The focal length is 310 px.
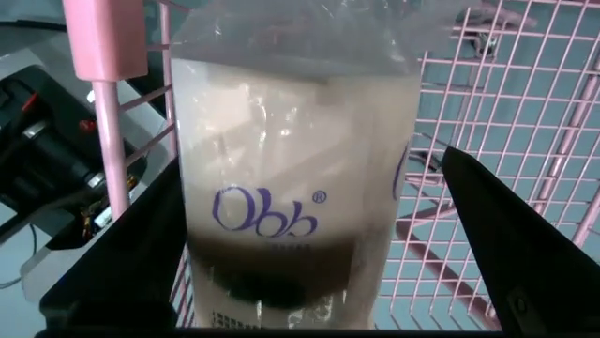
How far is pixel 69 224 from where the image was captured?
794 mm

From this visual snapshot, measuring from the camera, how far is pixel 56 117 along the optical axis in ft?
1.96

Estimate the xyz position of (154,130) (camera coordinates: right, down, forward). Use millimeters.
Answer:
(-286, -75, 609)

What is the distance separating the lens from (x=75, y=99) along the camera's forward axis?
0.58 m

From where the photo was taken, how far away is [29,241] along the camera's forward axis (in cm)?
94.2

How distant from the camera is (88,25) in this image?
4.42 inches

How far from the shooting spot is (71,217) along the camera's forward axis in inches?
31.29

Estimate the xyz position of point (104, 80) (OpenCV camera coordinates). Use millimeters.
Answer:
(-76, -34, 120)

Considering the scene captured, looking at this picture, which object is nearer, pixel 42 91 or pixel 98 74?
pixel 98 74

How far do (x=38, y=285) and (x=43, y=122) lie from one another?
402 millimetres

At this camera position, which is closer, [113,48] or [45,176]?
[113,48]

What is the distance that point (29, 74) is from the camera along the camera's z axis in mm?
560

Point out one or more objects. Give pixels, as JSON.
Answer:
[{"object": "pink cart", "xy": [525, 122]}]

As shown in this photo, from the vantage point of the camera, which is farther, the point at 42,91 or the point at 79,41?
the point at 42,91

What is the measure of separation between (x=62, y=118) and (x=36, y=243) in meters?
0.59

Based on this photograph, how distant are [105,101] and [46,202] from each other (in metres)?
0.72

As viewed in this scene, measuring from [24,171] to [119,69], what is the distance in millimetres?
701

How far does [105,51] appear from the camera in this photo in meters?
0.12
